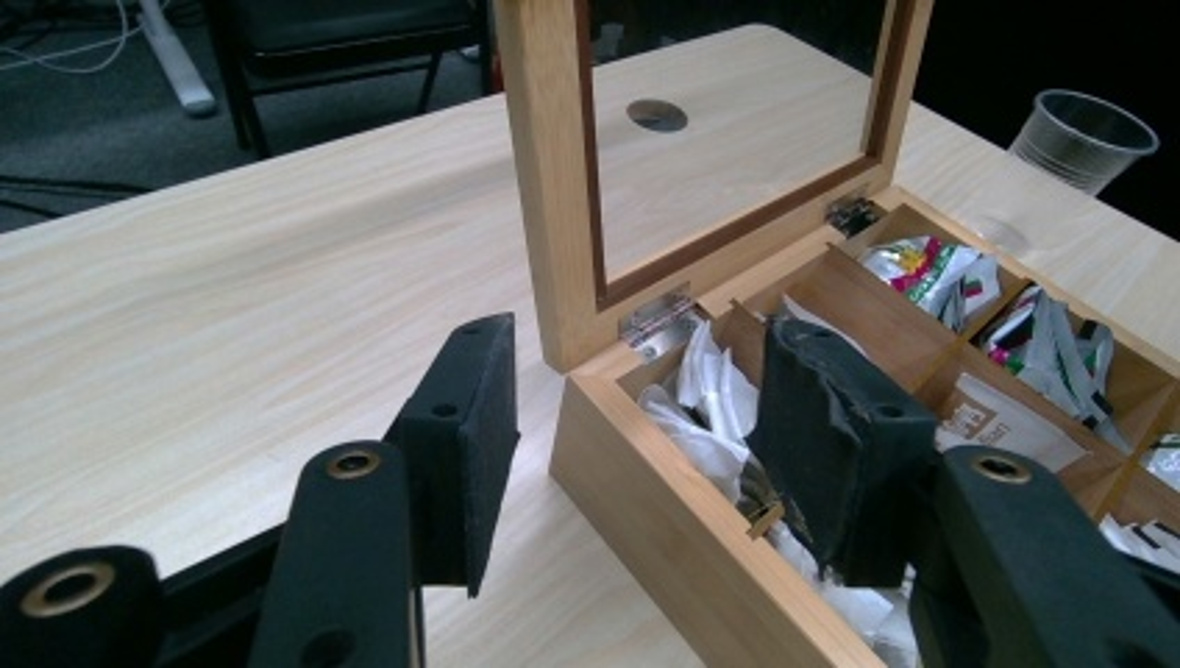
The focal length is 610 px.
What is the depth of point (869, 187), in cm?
31.0
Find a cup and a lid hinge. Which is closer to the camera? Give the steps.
Cup: at (1083, 140), depth ≈ 35.4 cm
Lid hinge: at (658, 327), depth ≈ 23.5 cm
Compare the depths: 23.5 < 35.4
Answer: lid hinge
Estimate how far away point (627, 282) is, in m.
0.22
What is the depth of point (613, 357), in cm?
22.1
